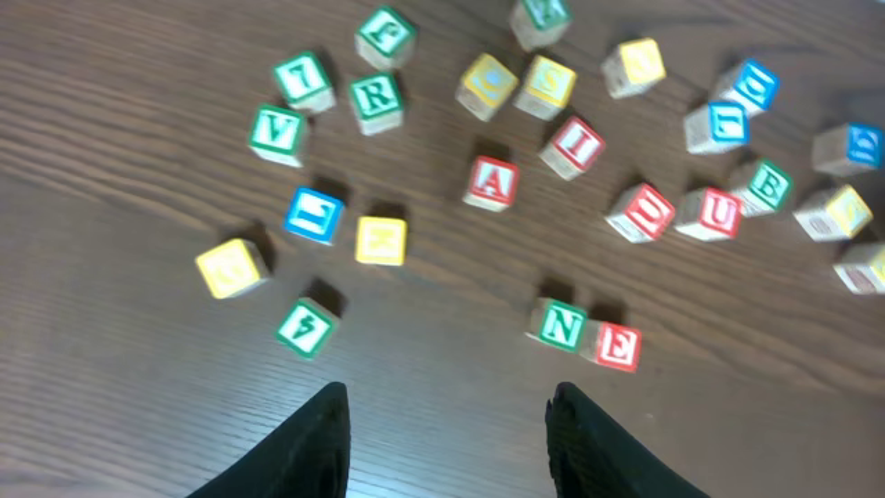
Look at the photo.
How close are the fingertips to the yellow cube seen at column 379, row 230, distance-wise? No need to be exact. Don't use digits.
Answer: eight inches
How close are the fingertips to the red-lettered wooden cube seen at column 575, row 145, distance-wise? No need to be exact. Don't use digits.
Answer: eleven inches
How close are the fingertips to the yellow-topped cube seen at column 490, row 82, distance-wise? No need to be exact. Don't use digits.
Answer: eleven inches
